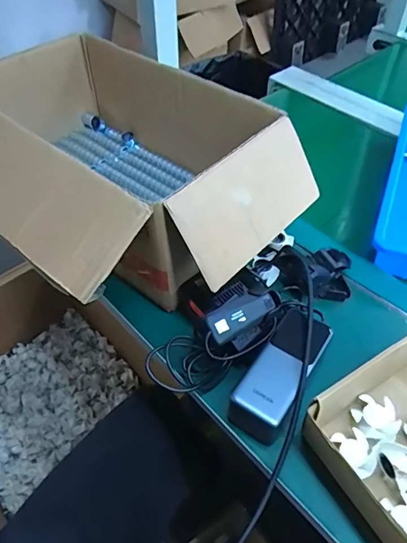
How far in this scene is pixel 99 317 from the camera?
44.94 inches

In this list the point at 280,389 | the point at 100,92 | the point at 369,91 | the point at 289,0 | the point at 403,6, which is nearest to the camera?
the point at 280,389

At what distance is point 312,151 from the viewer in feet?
4.44

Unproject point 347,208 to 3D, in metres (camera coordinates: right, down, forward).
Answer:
(0.478, -0.207, 1.423)

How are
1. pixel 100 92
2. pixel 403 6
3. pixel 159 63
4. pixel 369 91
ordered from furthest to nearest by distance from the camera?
pixel 369 91
pixel 403 6
pixel 100 92
pixel 159 63

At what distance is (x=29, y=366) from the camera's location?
1.09 m

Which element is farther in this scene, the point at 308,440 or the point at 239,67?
the point at 239,67

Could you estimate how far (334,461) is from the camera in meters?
0.41

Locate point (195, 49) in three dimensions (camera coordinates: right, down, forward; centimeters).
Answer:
(-3.6, -103.8, 201.4)

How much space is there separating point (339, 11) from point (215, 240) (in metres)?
2.44

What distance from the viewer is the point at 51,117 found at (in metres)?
0.75

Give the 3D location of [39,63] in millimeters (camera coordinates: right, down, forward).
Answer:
(-238, -303, 626)

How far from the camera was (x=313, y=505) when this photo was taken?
16.17 inches

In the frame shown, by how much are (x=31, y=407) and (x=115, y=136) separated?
2.320ft

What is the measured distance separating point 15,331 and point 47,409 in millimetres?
220

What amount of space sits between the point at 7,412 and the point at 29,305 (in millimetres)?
264

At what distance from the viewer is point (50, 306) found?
1.12m

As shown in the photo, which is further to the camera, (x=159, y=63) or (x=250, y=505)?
(x=250, y=505)

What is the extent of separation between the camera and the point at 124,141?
0.70 metres

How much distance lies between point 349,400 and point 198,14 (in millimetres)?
1984

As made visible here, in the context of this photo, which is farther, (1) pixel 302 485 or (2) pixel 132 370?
(2) pixel 132 370

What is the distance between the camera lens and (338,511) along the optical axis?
16.00 inches

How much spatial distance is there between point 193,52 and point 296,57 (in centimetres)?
60.6
